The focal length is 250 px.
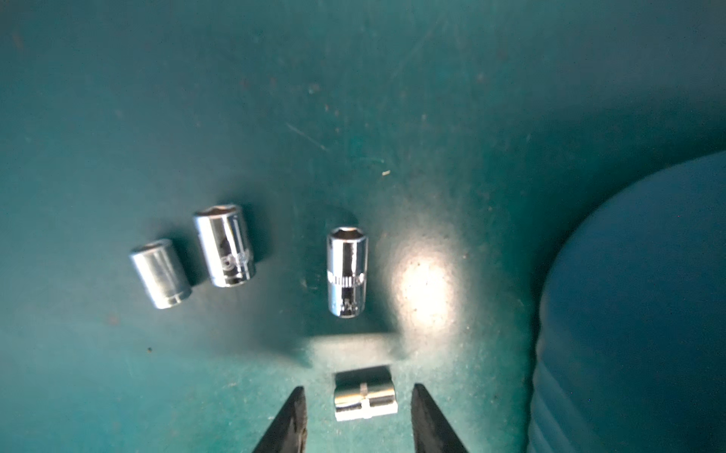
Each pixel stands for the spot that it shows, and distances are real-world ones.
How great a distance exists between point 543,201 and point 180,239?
119mm

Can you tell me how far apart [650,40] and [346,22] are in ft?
0.264

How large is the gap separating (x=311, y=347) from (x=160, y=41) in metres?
0.100

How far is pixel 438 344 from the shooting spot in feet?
0.338

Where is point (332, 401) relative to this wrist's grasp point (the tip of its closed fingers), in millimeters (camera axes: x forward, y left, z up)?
(18, 12, -19)

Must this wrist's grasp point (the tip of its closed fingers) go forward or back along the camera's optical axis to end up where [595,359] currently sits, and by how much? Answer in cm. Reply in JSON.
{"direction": "back", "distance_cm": 3.4}

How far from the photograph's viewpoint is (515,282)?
3.68 inches

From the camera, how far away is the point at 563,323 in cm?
7.3

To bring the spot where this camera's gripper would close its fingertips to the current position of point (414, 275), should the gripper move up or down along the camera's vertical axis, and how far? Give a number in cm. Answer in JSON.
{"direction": "up", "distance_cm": 3.7}

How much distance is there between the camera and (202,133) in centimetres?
7.2

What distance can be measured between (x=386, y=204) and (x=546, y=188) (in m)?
0.051

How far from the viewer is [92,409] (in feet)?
0.362

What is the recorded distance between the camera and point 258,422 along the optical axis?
0.382 ft

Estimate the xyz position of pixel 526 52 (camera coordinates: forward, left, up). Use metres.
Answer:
(0.067, -0.044, 0.045)

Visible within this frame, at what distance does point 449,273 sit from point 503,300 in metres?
0.025

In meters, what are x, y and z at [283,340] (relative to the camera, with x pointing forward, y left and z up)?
(0.100, 0.030, -0.038)

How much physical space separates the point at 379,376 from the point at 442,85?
0.339ft

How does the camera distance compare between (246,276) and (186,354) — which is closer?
(246,276)

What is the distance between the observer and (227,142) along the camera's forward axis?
73 millimetres

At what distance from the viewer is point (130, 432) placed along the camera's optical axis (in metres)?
0.117

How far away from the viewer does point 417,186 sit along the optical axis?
0.260ft

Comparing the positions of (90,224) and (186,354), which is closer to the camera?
(90,224)

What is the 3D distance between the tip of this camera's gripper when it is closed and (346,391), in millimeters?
18

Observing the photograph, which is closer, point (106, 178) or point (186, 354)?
point (106, 178)

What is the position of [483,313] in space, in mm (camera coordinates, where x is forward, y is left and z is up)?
(98, -48, -28)
